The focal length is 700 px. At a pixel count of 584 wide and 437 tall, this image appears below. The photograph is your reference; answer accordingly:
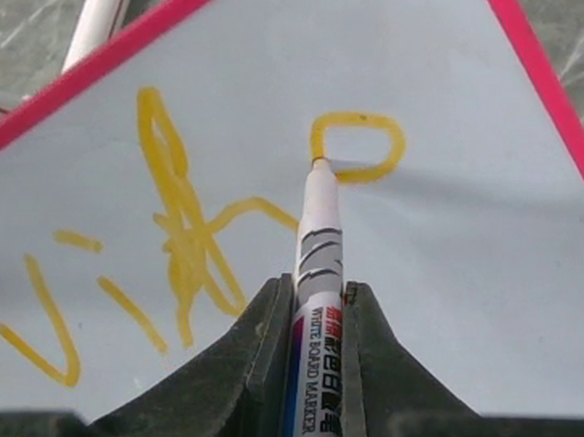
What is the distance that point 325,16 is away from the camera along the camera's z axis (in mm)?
157

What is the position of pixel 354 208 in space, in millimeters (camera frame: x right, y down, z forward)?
(17, -3, 183)

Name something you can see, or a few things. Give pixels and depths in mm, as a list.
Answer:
- marker [317,219]: 155 mm

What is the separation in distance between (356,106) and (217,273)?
6.3 centimetres

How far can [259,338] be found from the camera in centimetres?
10.5

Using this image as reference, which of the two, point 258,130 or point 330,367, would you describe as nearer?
point 330,367

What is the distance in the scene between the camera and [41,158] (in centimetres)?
18.1

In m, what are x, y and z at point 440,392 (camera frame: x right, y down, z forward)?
(0.018, 0.021, 0.084)

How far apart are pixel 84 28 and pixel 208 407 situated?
16.16 inches

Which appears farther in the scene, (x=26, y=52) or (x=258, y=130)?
(x=26, y=52)

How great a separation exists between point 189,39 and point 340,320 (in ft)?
0.254

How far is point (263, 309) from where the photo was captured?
0.121m

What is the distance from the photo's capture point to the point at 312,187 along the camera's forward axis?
16.7cm

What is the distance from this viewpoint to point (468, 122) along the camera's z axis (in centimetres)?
16.8

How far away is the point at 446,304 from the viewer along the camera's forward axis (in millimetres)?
198

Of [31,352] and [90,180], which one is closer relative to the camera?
[90,180]

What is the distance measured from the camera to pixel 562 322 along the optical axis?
0.652ft

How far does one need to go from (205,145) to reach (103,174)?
2.8 cm
